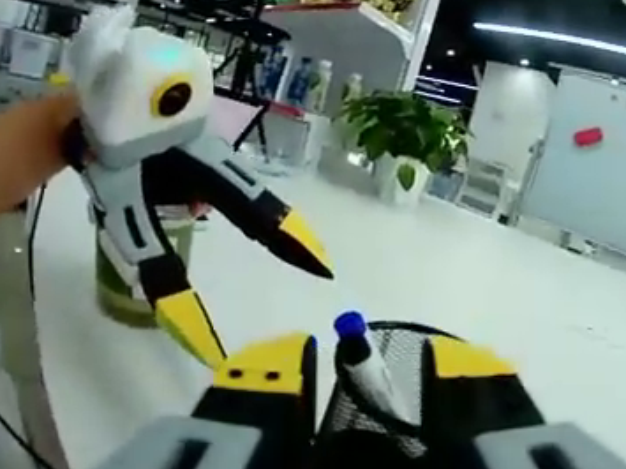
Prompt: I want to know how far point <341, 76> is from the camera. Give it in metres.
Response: 1.357 metres

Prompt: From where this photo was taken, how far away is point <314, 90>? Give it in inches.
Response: 45.6 inches

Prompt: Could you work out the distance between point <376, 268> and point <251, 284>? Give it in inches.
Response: 8.1 inches

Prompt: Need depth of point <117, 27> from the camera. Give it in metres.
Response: 0.162 metres

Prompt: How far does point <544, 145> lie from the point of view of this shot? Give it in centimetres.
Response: 116.3 centimetres

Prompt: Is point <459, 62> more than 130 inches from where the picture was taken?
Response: yes

